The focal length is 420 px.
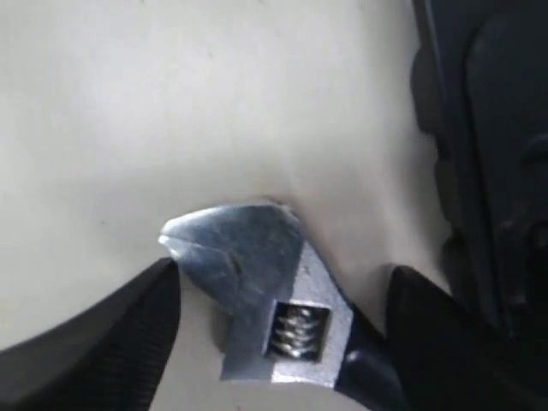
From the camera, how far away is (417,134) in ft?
0.39

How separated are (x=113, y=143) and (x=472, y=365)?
0.10 metres

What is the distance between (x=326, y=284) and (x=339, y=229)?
1.6cm

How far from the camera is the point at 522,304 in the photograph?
3.85 inches

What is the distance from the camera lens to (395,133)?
117mm

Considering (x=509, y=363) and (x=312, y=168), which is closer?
(x=509, y=363)

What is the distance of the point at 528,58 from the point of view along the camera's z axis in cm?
8.8

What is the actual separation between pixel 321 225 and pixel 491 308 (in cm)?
4.6

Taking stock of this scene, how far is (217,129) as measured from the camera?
115 millimetres

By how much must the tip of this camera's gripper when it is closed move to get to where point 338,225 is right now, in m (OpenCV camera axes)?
(0.017, -0.023, 0.000)

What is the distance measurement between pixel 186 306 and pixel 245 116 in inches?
2.24

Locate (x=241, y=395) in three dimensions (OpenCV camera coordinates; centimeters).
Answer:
(-0.9, 6.2, 12.6)

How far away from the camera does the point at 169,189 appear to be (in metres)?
0.12

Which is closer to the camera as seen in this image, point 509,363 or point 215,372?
point 509,363

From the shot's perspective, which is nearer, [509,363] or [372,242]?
[509,363]

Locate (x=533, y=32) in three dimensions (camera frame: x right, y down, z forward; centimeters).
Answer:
(5.3, -3.2, 8.7)

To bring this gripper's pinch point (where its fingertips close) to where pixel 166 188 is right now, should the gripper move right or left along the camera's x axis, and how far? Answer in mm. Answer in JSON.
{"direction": "left", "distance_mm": 31}

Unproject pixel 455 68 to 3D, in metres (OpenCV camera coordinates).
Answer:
(0.039, -0.025, 0.090)

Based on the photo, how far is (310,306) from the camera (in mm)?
117

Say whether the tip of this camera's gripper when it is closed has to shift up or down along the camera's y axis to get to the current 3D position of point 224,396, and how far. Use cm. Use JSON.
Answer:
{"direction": "down", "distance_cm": 2.8}

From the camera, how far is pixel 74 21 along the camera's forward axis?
11.0 cm

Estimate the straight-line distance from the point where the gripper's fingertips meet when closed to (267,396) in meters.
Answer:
0.03

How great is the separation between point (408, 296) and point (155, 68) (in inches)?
3.36

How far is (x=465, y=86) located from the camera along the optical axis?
0.297ft

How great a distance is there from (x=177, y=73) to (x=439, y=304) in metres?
0.09
